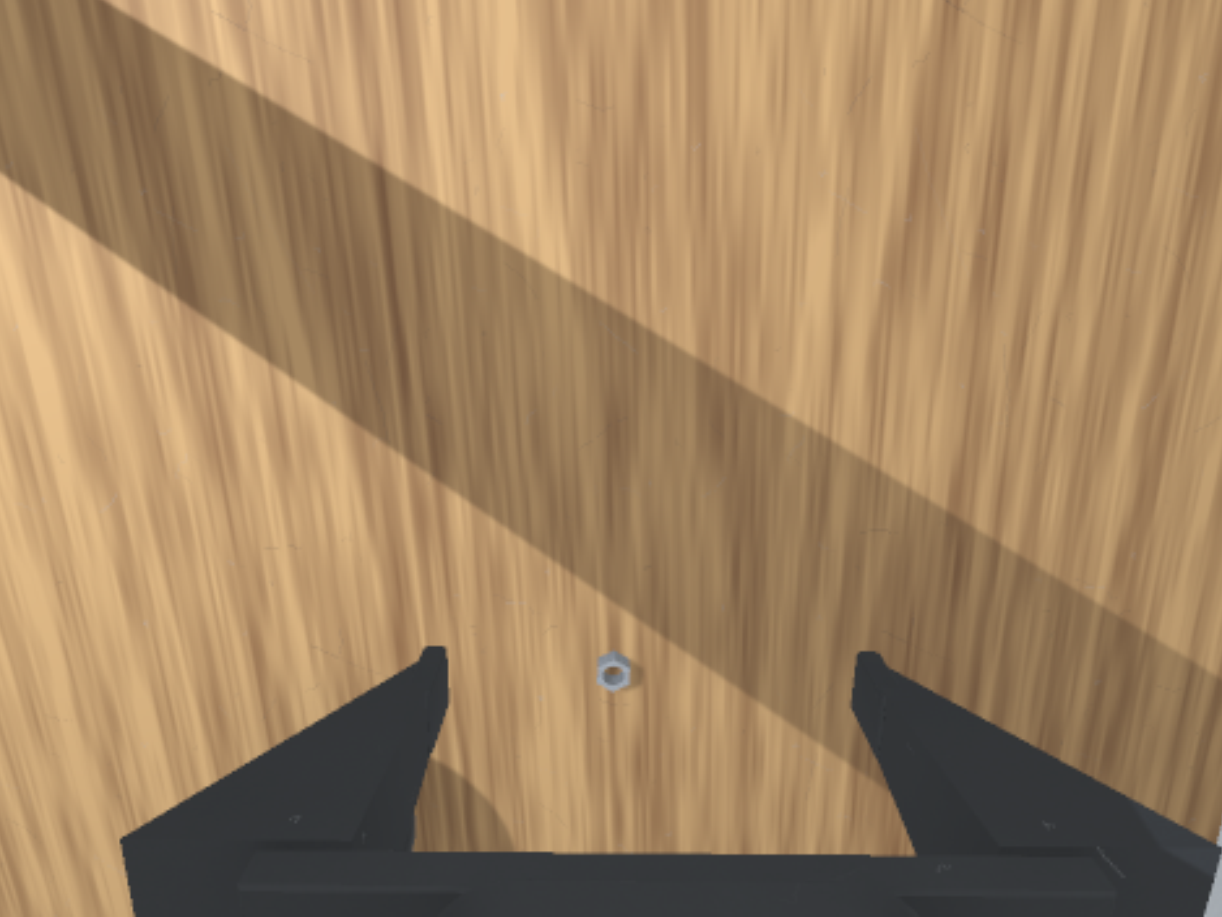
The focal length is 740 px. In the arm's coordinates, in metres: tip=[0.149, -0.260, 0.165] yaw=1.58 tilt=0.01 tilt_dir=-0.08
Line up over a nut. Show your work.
Nut: at (613, 678)
Spot straight below the gripper: (633, 461)
Gap right in the image: about -0.006 m
Gap up in the image: about -0.093 m
Image right, in the arm's axes = (cos(yaw), sin(yaw)) = (cos(1.58), sin(1.58)) = (-0.009, 1.000)
Image up, in the arm's axes = (-sin(yaw), cos(yaw)) = (-1.000, -0.009)
Move = gap right * image right + gap up * image up = -0.006 * (-0.009, 1.000) + (-0.093) * (-1.000, -0.009) = (0.093, -0.005) m
Goal = tip + move = (0.149, -0.260) + (0.093, -0.005) = (0.242, -0.265) m
Length of the move = sqrt(0.093^2 + (-0.005)^2) = 0.093 m
Lined up before moving (within 0.02 m)? 0.093 >= 0.02, so no
